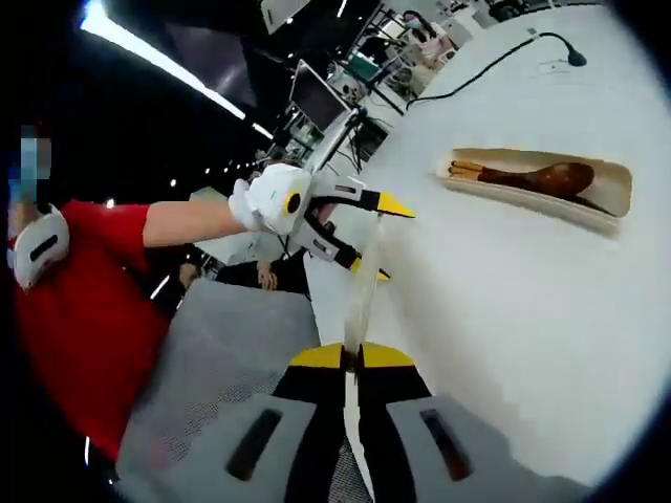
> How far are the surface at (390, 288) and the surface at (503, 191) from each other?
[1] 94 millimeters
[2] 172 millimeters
2
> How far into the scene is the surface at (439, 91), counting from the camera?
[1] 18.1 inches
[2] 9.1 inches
1
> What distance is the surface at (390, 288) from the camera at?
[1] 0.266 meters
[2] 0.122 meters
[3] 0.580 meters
1
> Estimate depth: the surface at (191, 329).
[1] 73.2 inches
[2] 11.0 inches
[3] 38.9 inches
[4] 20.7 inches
2
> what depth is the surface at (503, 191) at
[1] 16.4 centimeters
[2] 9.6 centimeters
1
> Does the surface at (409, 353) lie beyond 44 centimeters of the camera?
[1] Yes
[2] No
2
